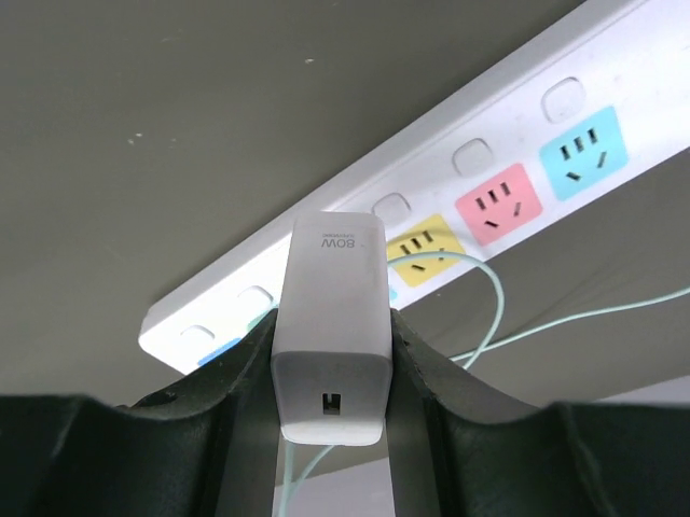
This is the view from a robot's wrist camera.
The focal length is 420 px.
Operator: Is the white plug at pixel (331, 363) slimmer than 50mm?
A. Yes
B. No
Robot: A
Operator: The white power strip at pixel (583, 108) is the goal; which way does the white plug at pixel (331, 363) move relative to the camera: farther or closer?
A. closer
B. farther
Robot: B
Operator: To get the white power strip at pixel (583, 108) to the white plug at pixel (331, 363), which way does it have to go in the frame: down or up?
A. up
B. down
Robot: B
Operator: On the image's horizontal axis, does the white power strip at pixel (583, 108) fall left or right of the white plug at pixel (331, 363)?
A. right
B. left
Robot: A
